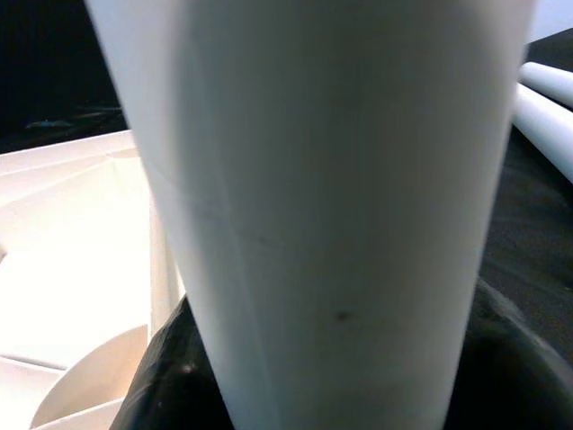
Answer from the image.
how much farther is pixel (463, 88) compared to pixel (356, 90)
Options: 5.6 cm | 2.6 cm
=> 2.6 cm
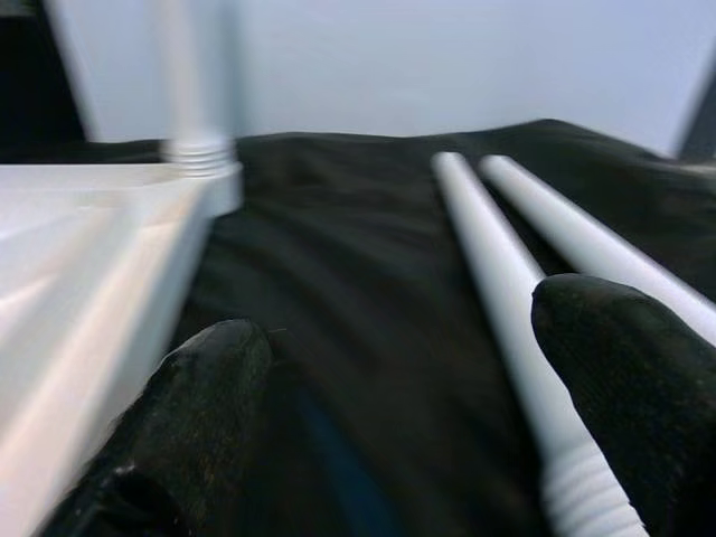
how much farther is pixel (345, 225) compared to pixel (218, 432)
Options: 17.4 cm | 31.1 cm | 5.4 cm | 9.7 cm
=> 31.1 cm
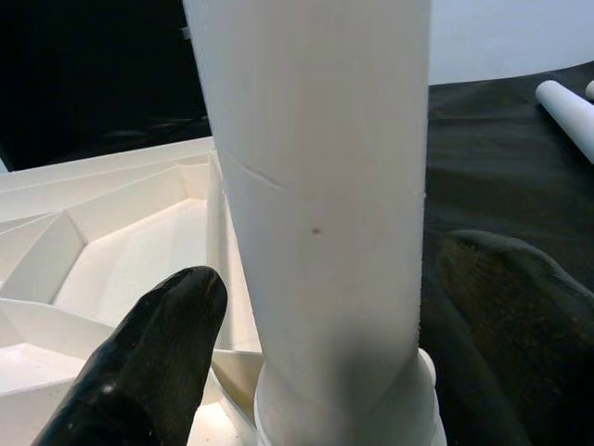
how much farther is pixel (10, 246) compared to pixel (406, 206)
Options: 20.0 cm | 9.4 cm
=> 20.0 cm
